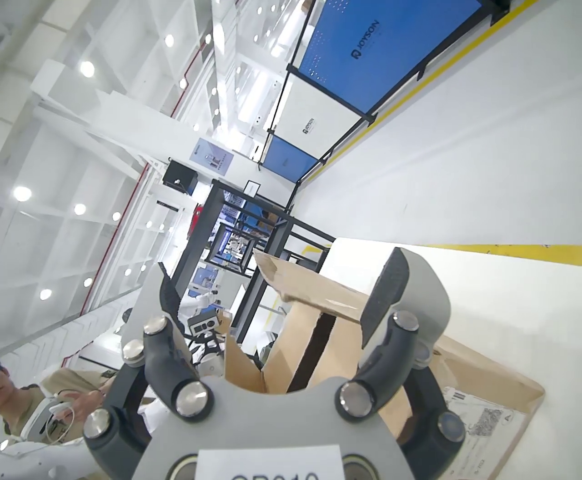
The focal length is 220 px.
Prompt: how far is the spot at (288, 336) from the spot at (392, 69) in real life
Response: 255.7 cm

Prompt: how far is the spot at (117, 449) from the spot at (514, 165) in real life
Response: 135.2 cm

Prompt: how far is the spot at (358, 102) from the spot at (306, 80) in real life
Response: 66.4 cm

